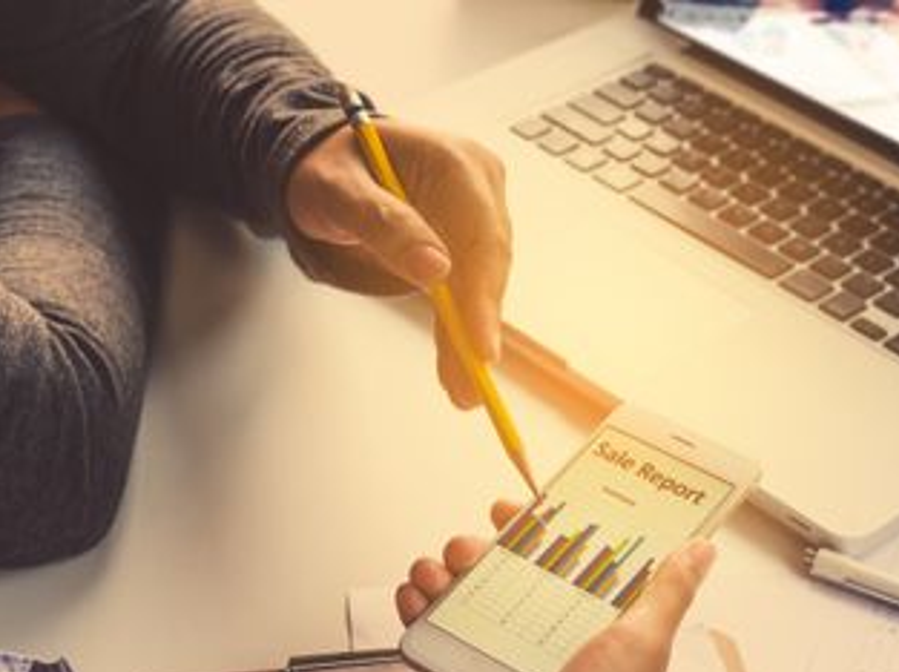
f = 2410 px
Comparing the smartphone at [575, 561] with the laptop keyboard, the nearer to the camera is the smartphone.
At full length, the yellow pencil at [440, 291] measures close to 174 millimetres.
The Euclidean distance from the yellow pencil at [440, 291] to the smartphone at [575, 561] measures 124 millimetres.
